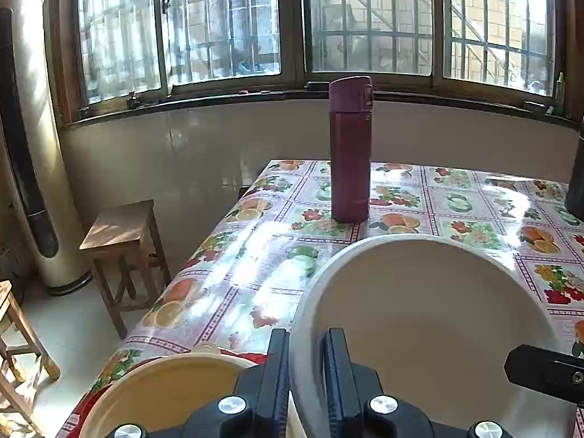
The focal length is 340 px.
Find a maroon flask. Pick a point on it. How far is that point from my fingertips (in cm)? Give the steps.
Where the fingertips would meet: pixel (304, 339), depth ~ 13.1 cm
Maroon flask: pixel (349, 94), depth ~ 43.2 cm
Ahead = object depth - fingertip depth = 43.2 - 13.1 = 30.1 cm
Right of the fingertips ~ 6.1 cm
Down from the fingertips ~ -24.7 cm
Distance = sqrt(ahead**2 + right**2 + down**2) = sqrt(30.1**2 + 6.1**2 + (-24.7)**2) = 39.4 cm
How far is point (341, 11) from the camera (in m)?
1.281
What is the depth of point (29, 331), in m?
0.974
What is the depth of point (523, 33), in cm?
114.5
